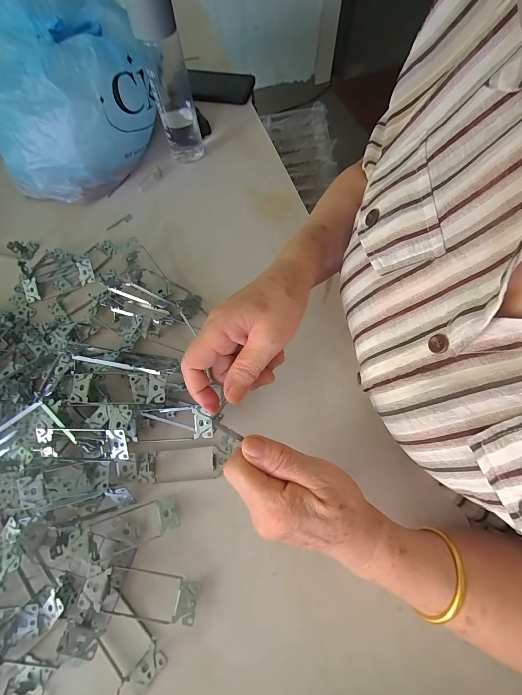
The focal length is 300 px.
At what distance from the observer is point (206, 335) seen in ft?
0.813

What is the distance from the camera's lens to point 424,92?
9.76 inches

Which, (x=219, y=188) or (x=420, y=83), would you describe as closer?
(x=420, y=83)

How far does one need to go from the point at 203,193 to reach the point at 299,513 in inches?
19.37

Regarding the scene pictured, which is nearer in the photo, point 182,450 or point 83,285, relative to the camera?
point 182,450

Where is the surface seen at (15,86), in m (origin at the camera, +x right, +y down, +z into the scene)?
(-0.338, -0.359, 0.404)

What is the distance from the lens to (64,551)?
0.309 m

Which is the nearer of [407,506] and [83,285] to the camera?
[407,506]

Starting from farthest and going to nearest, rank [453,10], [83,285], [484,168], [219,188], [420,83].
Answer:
[219,188] → [83,285] → [420,83] → [453,10] → [484,168]

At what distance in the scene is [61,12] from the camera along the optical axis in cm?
43.5

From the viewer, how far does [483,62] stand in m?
0.189

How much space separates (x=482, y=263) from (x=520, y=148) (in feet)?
0.200

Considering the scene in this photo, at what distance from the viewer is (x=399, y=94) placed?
0.870 feet

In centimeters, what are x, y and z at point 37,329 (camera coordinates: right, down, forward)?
(-30.8, -2.4, 40.7)

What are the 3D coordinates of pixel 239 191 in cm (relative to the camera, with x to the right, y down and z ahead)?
(-3.8, -26.0, 50.2)

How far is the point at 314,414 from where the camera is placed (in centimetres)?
36.2

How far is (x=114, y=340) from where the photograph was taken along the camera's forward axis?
40.3 cm

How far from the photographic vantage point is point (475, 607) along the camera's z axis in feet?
0.758

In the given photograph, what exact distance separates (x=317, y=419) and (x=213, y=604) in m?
0.209

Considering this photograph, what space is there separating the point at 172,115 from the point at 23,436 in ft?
1.730

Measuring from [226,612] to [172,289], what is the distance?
371 mm

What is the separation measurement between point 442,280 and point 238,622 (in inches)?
13.67

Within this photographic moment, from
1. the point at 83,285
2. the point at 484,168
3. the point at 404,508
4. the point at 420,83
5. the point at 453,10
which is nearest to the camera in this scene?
the point at 484,168
